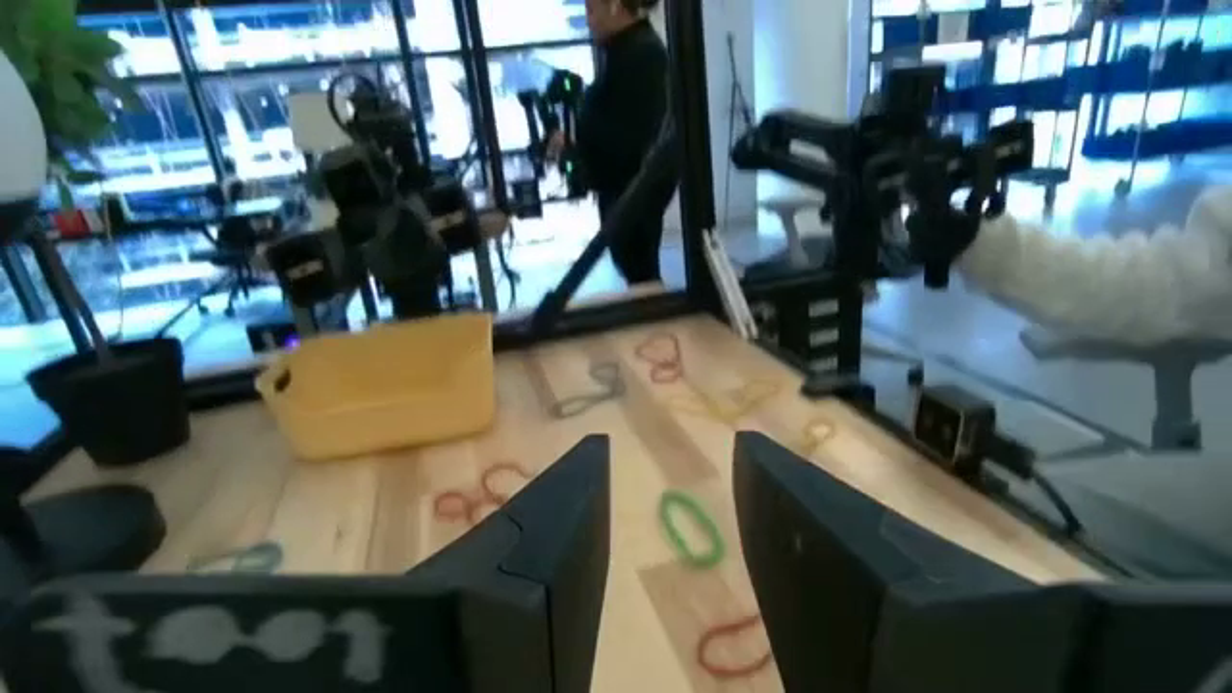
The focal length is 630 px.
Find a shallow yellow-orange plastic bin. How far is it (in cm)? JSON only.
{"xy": [412, 403], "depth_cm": 54.4}
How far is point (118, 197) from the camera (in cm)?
347.2
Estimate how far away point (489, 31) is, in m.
3.589
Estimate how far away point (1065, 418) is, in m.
2.203
